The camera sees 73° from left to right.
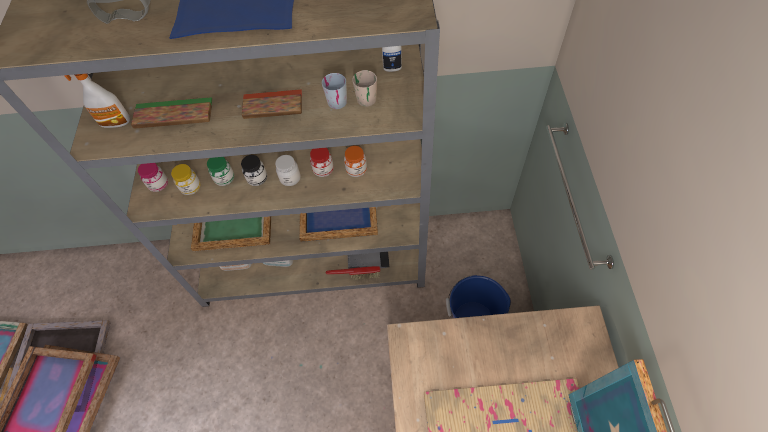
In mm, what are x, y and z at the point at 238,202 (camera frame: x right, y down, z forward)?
(-575, -53, 2064)

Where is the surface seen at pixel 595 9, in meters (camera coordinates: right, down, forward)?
(0.680, -0.664, 1.680)

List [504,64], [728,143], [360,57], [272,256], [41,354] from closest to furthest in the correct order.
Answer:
[728,143] → [360,57] → [504,64] → [272,256] → [41,354]

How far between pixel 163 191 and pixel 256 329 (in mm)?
958

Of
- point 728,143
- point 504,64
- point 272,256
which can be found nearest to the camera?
point 728,143

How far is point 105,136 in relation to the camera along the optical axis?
1.74m

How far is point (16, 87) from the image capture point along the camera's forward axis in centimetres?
197.4

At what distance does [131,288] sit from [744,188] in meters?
2.83

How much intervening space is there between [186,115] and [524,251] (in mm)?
1842

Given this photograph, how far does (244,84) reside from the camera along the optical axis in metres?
1.84

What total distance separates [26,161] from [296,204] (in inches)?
51.63

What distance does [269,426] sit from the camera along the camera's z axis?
2.48 m

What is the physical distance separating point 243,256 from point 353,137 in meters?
0.98

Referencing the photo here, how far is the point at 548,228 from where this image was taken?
235.8 centimetres

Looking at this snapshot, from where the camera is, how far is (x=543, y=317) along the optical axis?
5.873 ft

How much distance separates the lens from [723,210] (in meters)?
1.14

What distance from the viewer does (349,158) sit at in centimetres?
201.8

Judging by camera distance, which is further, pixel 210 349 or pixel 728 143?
pixel 210 349

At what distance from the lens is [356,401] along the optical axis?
8.278 feet

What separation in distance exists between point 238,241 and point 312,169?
1.868ft

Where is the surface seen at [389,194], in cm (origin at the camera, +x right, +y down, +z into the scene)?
(2.2, -8.5, 205.2)

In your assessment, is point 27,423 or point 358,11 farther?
point 27,423

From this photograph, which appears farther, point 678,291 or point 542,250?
point 542,250
